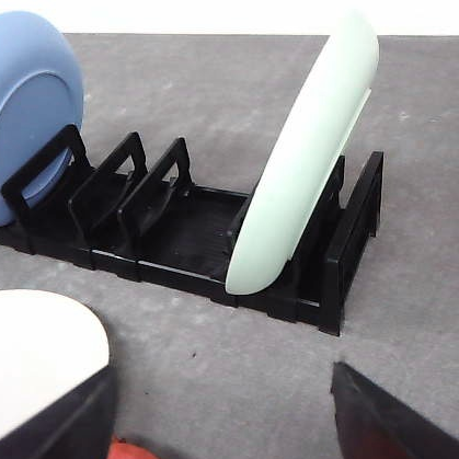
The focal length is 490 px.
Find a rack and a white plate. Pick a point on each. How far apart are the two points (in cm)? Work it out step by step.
Rack: at (141, 225), depth ≈ 43.0 cm
White plate: at (334, 93), depth ≈ 24.9 cm
Difference in the image plane ≈ 13.7 cm
Depth difference = 43.0 − 24.9 = 18.1 cm
Total distance = √(difference in the image plane² + depth difference²) = √(13.7² + 18.1²) = 22.7 cm
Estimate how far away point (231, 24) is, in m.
0.738
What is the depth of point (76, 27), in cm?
84.8
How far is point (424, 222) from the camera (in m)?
0.417
